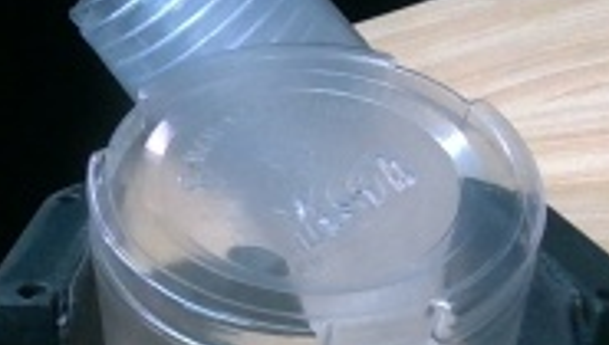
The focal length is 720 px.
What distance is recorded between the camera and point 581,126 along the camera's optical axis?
334 mm

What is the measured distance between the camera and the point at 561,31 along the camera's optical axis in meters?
0.404

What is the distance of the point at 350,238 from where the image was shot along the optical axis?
7.7 centimetres

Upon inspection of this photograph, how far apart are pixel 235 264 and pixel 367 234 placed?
0.015m

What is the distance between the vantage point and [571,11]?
41.3 cm

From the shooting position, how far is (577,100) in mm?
352

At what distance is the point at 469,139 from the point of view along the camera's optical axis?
0.283 ft

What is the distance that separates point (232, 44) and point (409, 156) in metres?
0.085

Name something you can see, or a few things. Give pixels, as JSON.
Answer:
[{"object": "clear plastic cup", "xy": [311, 303]}]

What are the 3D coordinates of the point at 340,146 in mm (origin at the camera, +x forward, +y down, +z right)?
(85, -3, 4)

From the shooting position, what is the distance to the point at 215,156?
83 mm

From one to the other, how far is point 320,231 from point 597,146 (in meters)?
0.270

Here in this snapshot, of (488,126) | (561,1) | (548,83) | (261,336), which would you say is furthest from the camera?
(561,1)

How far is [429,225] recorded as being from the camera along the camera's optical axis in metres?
0.078

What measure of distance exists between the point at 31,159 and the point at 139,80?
0.994 meters

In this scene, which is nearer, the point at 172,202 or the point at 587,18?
the point at 172,202

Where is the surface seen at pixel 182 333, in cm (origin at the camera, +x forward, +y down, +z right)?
(6.9, 1.6, -1.2)

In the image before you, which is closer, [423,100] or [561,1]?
[423,100]
